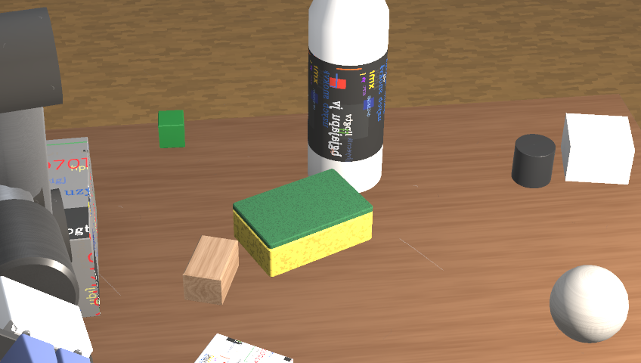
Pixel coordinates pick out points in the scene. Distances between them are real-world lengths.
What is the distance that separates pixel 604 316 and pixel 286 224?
0.297 m

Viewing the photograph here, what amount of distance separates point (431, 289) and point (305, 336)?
13.1 cm

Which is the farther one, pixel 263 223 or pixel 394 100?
pixel 394 100

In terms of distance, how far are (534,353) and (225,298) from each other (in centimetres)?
27.7

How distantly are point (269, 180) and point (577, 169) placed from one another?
31.3 cm

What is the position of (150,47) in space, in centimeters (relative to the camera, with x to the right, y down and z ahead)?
(-39.6, -31.2, 285.7)

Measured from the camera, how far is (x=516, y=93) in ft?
8.905

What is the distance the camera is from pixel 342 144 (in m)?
1.199

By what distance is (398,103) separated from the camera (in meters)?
2.674

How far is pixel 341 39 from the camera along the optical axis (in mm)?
1131

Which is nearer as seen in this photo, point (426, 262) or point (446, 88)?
point (426, 262)

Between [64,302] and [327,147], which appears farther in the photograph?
[327,147]

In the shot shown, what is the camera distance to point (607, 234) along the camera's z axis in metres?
1.188

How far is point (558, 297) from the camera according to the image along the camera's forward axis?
104.3cm

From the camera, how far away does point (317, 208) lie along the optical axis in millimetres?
1150

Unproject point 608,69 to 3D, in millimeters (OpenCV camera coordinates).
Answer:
(656, -254, 2799)

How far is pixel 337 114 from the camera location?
1180 millimetres
